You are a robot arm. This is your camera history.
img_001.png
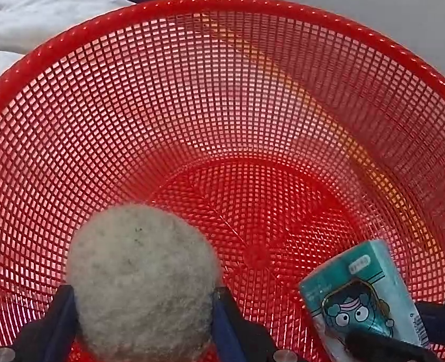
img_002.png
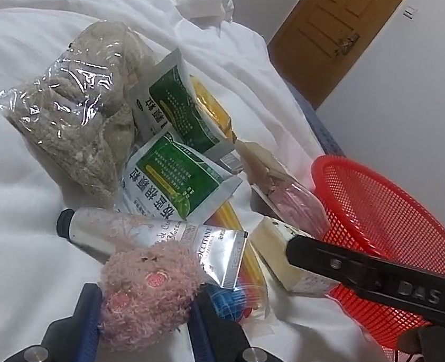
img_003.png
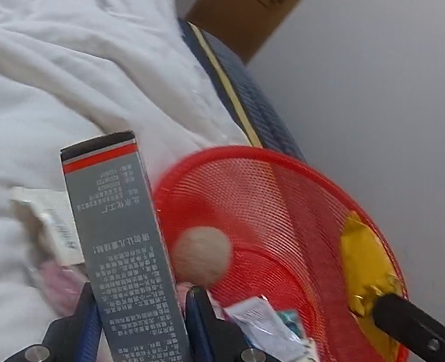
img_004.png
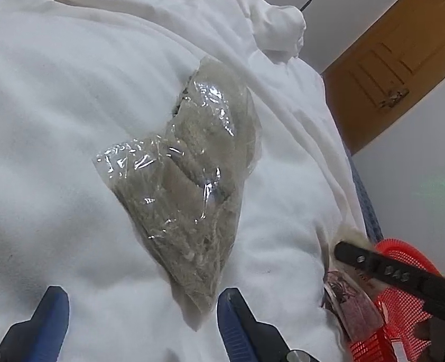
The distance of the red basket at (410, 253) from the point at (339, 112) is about 80 in.
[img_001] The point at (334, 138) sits 10 in from the camera.
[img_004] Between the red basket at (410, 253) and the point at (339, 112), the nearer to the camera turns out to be the red basket at (410, 253).
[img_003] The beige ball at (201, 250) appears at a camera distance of 13 in.
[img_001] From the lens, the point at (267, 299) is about 7 in away.
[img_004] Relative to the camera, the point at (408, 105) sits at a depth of 70 in.
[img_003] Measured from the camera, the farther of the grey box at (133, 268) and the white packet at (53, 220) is the white packet.
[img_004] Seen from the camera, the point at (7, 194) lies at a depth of 4 in.
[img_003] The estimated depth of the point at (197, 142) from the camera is 21 in.
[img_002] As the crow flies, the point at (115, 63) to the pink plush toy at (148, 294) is 8 in.
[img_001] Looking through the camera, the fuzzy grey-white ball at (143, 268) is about 4 in away.
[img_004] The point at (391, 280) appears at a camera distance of 8 in.
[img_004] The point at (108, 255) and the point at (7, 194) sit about 2 in from each other.
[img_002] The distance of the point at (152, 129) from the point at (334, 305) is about 8 in.
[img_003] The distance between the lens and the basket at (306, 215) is 17 in.
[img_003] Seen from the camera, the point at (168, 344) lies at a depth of 4 in.
